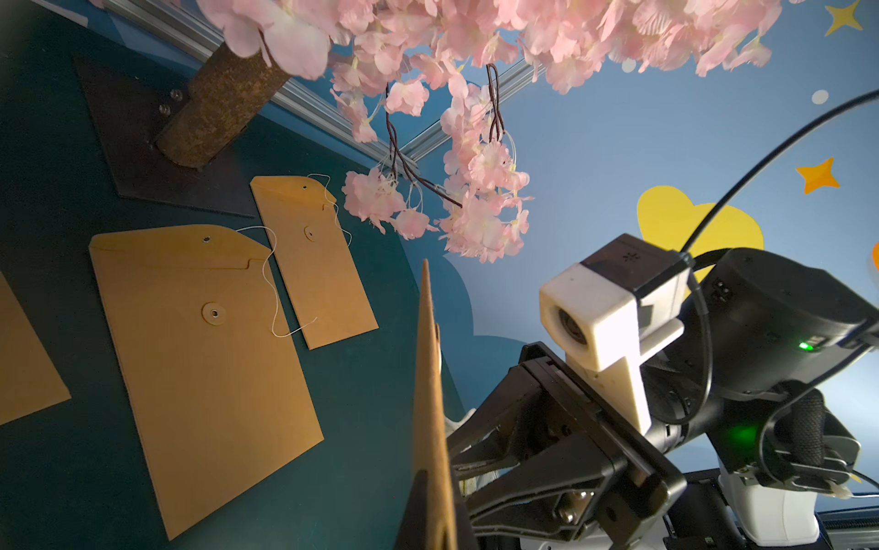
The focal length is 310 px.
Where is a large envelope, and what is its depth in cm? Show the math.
Location: (215, 381)
Edges: (172, 227), (245, 489)
Apparent size = sqrt((245 - 172)^2 + (489 - 227)^2) = 272 px
Real size: about 24.6 cm
Depth = focal length * real size / apparent size = 310 * 24.6 / 272 = 28.0 cm
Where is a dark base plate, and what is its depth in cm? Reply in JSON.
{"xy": [129, 121], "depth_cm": 31.2}
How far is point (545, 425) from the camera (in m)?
0.180
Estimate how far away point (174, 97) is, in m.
0.292
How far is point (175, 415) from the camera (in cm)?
26.6
